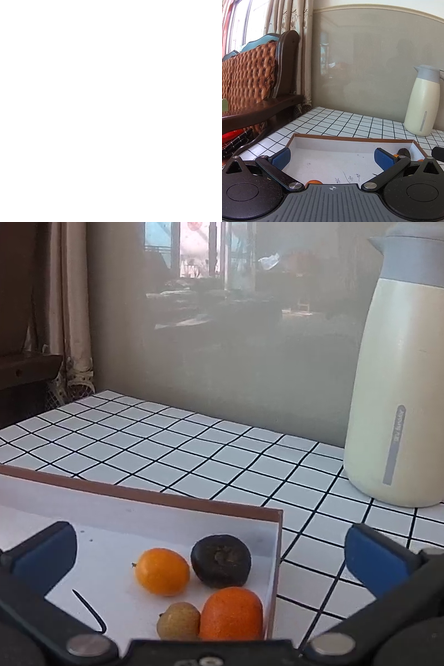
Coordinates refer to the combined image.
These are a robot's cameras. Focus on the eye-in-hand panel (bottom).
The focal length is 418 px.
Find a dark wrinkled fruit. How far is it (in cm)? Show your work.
Location: (221, 561)
Opposite edges: (190, 562), (251, 562)
Span in the image = 251 - 190 = 61 px
True span: about 4.3 cm
Depth = focal length * true span / span in the image = 418 * 4.3 / 61 = 29.5 cm
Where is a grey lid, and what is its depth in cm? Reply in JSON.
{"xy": [427, 255], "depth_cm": 31.1}
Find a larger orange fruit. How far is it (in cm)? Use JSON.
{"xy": [231, 614], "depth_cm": 21.6}
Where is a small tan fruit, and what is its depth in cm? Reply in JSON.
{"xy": [179, 622], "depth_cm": 22.7}
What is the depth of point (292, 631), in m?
0.249
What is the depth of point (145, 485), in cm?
42.3
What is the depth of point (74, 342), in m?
0.707
